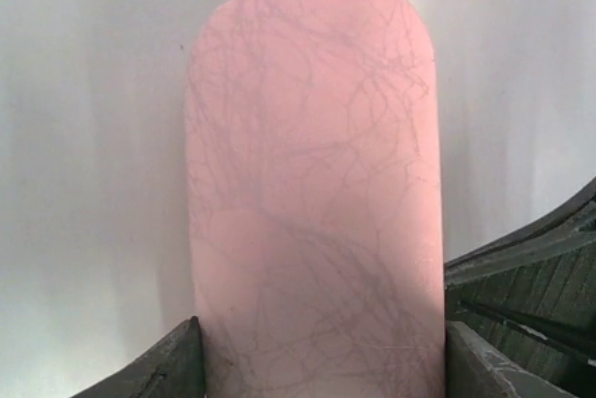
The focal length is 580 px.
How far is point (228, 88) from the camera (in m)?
0.128
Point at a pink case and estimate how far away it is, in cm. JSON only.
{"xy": [317, 210], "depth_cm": 12.5}
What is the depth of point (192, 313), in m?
0.172
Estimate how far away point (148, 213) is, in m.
0.162
